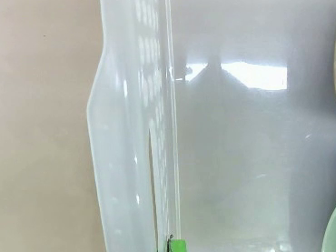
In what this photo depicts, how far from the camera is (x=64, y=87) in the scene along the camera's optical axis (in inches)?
6.60

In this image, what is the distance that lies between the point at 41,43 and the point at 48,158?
0.064m

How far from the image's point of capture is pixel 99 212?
0.186 m

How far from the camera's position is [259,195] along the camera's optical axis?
0.639 feet

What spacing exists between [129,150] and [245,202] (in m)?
0.133

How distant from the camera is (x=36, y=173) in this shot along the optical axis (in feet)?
0.595

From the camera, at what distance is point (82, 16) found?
158mm

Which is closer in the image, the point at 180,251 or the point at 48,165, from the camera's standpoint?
the point at 180,251

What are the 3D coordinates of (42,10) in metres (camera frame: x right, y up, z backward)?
(-0.065, 0.062, -0.158)

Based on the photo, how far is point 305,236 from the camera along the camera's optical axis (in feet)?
0.653

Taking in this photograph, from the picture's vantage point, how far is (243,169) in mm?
191

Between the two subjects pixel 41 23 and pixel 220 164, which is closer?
pixel 41 23

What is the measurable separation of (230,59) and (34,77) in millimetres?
107

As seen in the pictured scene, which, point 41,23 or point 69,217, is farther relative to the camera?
point 69,217

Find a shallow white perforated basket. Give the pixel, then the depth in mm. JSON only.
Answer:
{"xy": [126, 167], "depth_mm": 84}

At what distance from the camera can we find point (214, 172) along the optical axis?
192 millimetres

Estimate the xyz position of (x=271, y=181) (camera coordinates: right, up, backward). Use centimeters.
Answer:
(6.4, -3.3, -19.2)

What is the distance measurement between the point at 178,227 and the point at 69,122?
0.093m
